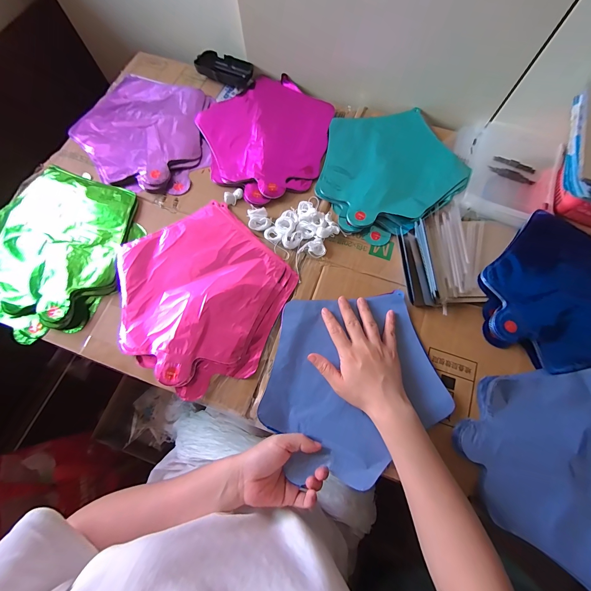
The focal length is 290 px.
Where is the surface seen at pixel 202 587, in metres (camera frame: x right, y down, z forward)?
(-0.070, 0.221, 0.217)

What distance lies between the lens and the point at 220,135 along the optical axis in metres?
0.512

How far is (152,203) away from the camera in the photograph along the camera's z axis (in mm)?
471

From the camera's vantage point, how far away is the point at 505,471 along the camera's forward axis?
0.340 metres

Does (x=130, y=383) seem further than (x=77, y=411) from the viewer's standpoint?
No

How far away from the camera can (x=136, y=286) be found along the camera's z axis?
1.355 feet

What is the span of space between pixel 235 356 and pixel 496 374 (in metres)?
0.349

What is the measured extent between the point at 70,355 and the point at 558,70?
5.367 feet

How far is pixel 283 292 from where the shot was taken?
16.41 inches

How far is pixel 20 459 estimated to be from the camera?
74.6 centimetres

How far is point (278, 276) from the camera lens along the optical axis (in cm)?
41.7

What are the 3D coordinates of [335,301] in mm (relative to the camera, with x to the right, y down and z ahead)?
(57, 9, 413)

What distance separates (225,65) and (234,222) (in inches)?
14.68

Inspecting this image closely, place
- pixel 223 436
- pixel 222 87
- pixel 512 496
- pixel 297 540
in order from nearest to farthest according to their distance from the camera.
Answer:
pixel 297 540, pixel 512 496, pixel 223 436, pixel 222 87

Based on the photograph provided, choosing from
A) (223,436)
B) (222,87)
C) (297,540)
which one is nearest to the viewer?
(297,540)

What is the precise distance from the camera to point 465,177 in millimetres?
476

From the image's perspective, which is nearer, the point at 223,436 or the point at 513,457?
the point at 513,457

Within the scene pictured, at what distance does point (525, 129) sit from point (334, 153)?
0.362 metres

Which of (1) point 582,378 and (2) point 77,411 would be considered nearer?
(1) point 582,378

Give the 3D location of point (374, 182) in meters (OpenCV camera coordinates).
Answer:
(0.129, -0.183, 0.467)

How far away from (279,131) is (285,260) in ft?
0.827

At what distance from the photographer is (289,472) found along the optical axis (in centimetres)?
35.6

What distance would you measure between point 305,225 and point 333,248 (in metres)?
0.056
